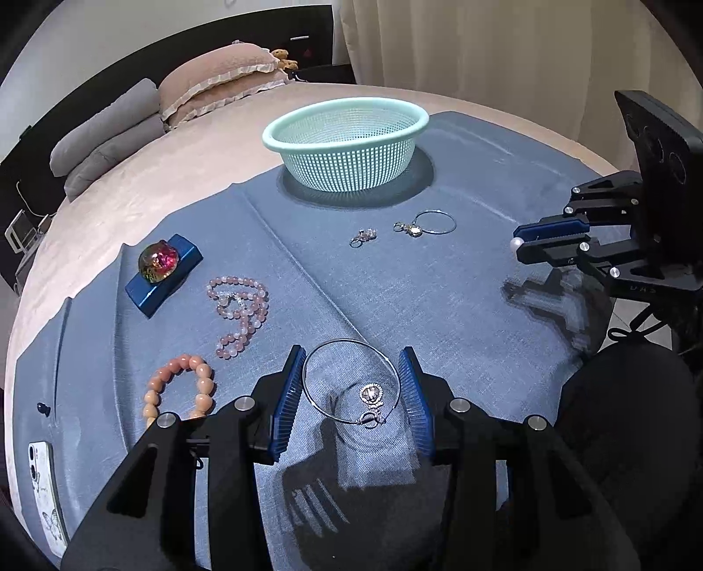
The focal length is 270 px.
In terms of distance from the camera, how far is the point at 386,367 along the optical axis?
17.5cm

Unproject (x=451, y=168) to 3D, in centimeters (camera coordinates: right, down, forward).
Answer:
(13.7, -15.9, 32.4)

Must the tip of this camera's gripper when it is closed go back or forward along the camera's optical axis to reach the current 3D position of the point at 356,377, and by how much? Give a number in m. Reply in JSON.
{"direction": "forward", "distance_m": 0.042}

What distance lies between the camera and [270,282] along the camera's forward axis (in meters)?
0.226

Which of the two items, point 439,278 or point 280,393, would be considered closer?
point 280,393

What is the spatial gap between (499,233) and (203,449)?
11.31 inches

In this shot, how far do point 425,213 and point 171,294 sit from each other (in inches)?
10.80

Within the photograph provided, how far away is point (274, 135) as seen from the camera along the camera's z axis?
299mm

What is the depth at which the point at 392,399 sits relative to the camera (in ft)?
0.532

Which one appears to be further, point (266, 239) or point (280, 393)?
point (266, 239)

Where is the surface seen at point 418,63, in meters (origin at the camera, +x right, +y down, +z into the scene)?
(0.347, -1.136, 0.997)

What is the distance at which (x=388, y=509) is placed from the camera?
0.116 metres

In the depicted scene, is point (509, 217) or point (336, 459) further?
point (509, 217)

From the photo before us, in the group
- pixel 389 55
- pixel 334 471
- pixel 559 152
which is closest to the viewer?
pixel 334 471

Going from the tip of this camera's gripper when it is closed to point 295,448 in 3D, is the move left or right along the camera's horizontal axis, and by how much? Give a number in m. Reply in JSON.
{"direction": "left", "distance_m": 0.034}

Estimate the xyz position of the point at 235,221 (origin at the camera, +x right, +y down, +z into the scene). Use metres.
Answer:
(-0.132, -0.075, 0.286)

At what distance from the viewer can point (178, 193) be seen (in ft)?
1.190

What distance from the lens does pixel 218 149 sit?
48.1 cm

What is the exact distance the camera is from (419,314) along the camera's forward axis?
196 millimetres

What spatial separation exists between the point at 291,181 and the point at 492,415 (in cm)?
33.6

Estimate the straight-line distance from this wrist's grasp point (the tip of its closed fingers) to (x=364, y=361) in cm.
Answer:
5.2

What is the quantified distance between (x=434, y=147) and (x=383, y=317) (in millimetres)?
309

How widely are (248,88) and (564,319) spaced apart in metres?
1.459

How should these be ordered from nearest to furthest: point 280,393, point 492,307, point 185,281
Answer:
1. point 280,393
2. point 492,307
3. point 185,281

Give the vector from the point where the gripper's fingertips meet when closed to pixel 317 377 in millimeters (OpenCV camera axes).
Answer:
(-22, 27, 44)

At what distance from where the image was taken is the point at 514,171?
31.7 cm

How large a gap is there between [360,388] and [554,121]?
1.192 meters
